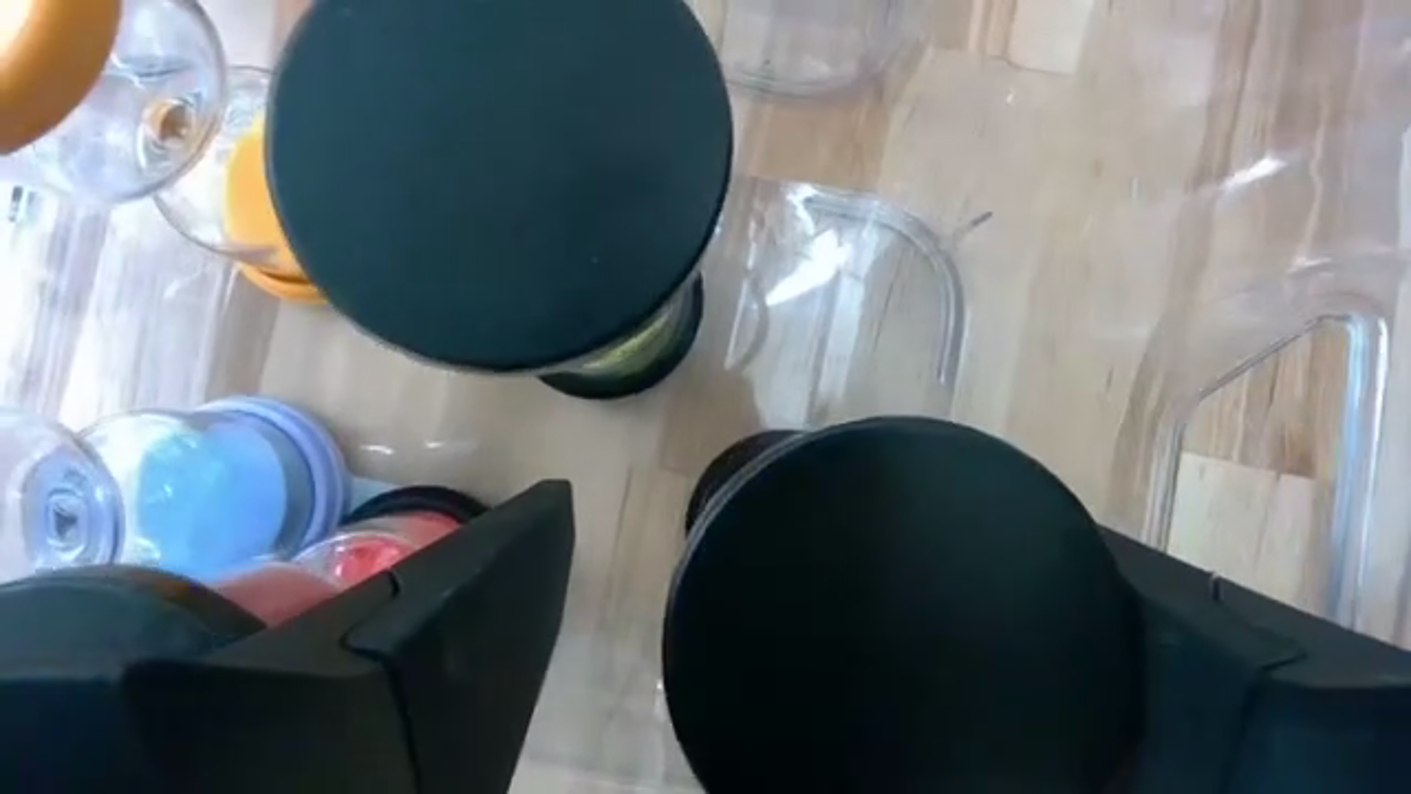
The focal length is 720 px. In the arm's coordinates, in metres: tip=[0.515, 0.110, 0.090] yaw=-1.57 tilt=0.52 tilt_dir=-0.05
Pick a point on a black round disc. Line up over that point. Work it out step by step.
Black round disc: pixel (905, 658)
Spot straight below the gripper: (776, 527)
Gap right in the picture ≈ 0.007 m
Gap up in the picture ≈ -0.012 m
Picture right, in the arm's axes = (cos(yaw), sin(yaw)) = (cos(-1.57), sin(-1.57)) = (0.001, -1.000)
Picture up, in the arm's axes = (-sin(yaw), cos(yaw)) = (1.000, 0.001)
Move = gap right × picture right + gap up × picture up = 0.007 × (0.001, -1.000) + (-0.012) × (1.000, 0.001) = (-0.012, -0.007) m
Goal = tip + move = (0.515, 0.110) + (-0.012, -0.007) = (0.503, 0.103) m
Length of the move = √((-0.012)² + (-0.007)²) = 0.014 m
Already lined up (within 0.02 m)? 0.014 < 0.02, so yes
